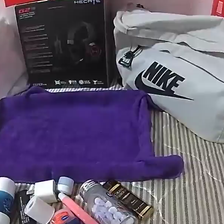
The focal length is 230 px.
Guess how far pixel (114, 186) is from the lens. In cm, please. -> approx. 30.8cm
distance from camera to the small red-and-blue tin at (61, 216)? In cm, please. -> approx. 26.1cm
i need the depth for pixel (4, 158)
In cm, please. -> approx. 38.1cm
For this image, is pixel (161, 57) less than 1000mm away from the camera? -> yep
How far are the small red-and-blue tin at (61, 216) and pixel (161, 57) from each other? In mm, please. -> approx. 332mm
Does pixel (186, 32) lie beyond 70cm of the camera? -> nope
